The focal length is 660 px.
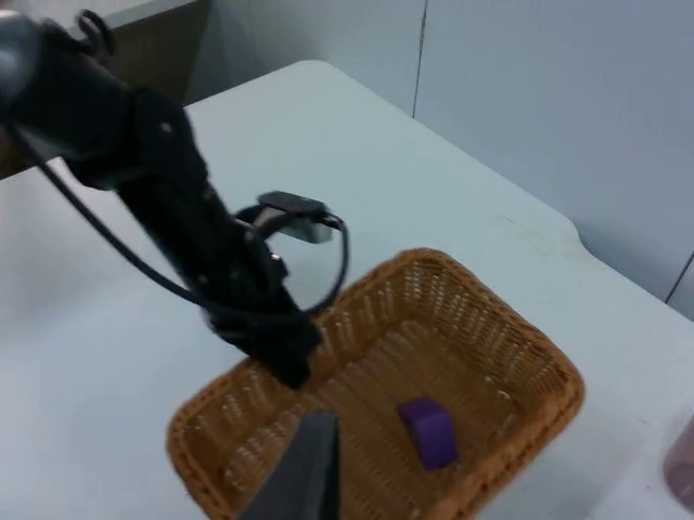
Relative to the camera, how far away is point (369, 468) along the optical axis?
55.9 centimetres

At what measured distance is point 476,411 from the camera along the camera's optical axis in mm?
603

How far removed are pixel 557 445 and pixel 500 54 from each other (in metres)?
0.446

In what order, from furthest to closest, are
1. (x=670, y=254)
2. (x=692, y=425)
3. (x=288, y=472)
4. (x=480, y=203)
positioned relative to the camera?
(x=480, y=203) > (x=670, y=254) > (x=692, y=425) > (x=288, y=472)

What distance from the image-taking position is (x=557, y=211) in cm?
81.2

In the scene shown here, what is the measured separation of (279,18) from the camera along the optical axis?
3.594 ft

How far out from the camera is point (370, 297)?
0.607 m

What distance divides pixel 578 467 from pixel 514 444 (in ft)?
0.317

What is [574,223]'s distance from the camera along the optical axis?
2.633 ft

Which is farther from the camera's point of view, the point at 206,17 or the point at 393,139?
the point at 206,17

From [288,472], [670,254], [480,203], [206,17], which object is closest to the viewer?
[288,472]

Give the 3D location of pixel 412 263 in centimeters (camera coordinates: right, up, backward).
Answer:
(6.4, 1.4, -63.1)

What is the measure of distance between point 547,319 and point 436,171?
0.264 metres

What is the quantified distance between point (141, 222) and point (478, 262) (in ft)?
1.376

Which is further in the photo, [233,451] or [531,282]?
[531,282]

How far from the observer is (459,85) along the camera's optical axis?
845mm

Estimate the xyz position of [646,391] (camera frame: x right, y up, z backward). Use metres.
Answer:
(0.285, -0.107, -0.633)

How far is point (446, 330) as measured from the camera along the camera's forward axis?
2.148 feet

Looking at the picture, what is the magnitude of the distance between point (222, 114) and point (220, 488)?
564mm

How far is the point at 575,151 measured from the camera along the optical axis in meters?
0.750

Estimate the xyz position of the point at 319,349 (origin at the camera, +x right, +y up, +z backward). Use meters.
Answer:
(-0.024, -0.063, -0.587)

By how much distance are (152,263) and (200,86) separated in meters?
0.811

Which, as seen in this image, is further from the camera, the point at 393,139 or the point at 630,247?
the point at 393,139
